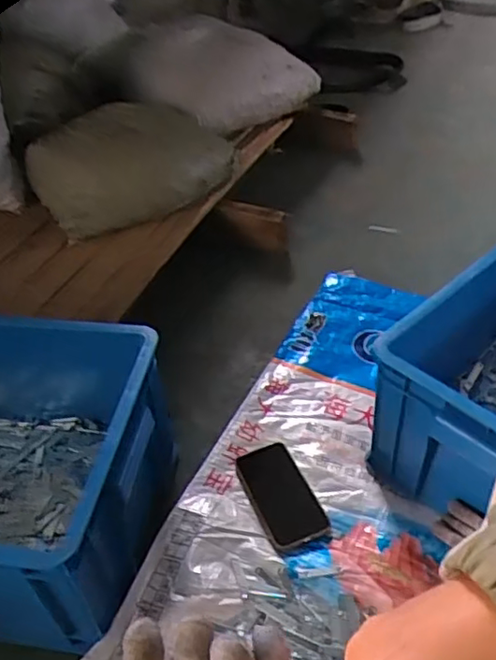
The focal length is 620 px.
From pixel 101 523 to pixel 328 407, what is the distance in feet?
1.319

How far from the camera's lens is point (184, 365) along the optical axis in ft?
3.309

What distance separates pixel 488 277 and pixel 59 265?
2.183ft

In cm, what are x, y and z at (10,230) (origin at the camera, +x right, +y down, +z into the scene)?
(-44.1, -18.5, 116.1)

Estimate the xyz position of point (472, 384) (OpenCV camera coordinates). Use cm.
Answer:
(30.9, 7.6, 85.2)

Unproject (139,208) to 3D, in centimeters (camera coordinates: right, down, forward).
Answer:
(-18.9, -21.2, 109.5)

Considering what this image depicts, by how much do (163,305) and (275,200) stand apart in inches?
26.21

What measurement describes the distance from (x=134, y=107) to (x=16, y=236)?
0.346 metres

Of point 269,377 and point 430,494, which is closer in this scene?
point 430,494

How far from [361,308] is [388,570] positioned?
464 millimetres

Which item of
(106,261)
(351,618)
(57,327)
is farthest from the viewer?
(106,261)

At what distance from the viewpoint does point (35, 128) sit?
1.255m

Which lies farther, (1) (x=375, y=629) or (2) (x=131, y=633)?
(2) (x=131, y=633)

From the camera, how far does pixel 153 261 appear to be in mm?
1071

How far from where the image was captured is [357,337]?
1.001m

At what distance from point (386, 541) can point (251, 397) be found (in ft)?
0.951

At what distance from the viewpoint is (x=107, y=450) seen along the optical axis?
0.606 metres

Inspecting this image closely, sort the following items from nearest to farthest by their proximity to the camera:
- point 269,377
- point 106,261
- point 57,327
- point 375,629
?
point 375,629, point 57,327, point 269,377, point 106,261

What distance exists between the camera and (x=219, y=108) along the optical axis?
127.8 centimetres

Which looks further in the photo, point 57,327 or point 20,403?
point 20,403

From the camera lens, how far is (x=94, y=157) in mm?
1065

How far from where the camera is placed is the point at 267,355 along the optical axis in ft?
3.304

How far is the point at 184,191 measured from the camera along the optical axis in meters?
1.119
